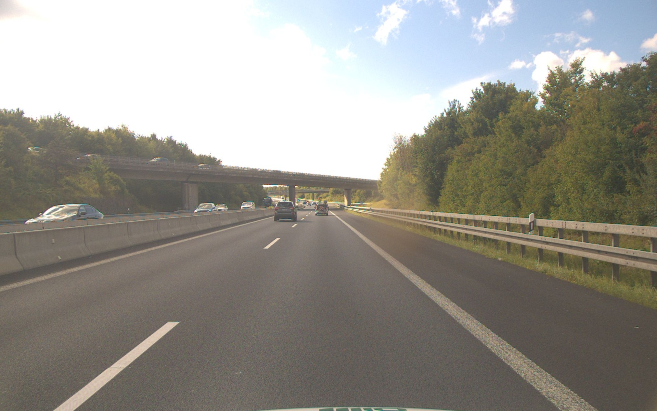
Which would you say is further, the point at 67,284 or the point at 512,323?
the point at 67,284

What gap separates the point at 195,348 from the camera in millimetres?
5991

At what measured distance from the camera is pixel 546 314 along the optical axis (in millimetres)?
7889

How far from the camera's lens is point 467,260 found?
15577 mm

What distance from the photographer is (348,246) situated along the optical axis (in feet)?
66.8

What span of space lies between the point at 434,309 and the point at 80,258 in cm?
1043

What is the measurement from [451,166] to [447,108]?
13315mm

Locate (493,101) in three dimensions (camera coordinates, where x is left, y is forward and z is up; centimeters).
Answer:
(-1161, 4015, 694)

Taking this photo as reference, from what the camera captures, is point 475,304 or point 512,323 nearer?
point 512,323

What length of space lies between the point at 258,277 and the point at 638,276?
7784mm

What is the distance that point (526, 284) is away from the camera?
430 inches

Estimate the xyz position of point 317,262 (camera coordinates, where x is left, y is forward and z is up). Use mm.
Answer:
(444, 14890, -1537)

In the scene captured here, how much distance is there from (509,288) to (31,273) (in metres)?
9.83

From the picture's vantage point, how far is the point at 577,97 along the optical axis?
24893 mm

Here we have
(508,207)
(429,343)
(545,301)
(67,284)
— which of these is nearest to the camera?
(429,343)

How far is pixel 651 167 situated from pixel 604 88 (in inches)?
174

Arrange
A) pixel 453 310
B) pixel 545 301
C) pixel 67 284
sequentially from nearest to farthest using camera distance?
pixel 453 310
pixel 545 301
pixel 67 284

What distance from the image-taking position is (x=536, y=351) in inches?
233

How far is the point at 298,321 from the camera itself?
7310 mm

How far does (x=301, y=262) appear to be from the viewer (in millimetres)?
15028

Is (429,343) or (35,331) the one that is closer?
(429,343)

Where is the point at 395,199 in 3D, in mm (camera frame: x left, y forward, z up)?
(-7713, 69672, 305)

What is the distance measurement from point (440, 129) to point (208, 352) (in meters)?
47.7
